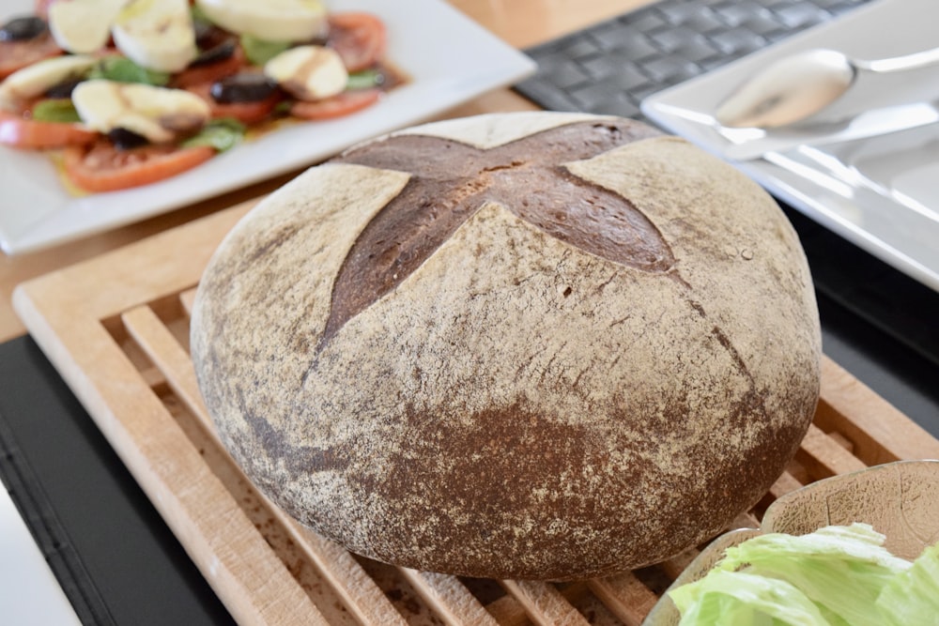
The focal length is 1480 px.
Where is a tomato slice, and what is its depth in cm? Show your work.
Pixel: (130, 164)
Opposite edges: (66, 170), (214, 153)
Span in the image = sqrt((214 - 66)^2 + (170 - 153)^2) = 149 px
Physical span: about 7.4 cm
Distance = focal length * physical span / span in the image = 1480 * 7.4 / 149 = 73.5 cm
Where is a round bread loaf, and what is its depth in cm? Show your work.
Pixel: (511, 347)
Opposite edges: (192, 347), (816, 343)
Span in the image = sqrt((816 - 192)^2 + (347 - 343)^2) = 624 px
Physical span: about 21.4 cm
Distance = focal length * physical span / span in the image = 1480 * 21.4 / 624 = 50.8 cm
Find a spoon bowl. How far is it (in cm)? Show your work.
Pixel: (788, 91)
Opposite edges: (718, 119), (852, 65)
Span in the image = sqrt((852 - 718)^2 + (119 - 65)^2) = 144 px
Physical span: about 6.8 cm
Distance = focal length * physical span / span in the image = 1480 * 6.8 / 144 = 69.9 cm
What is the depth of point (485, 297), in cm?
50.4
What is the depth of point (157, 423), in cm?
59.3
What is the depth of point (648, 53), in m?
0.836
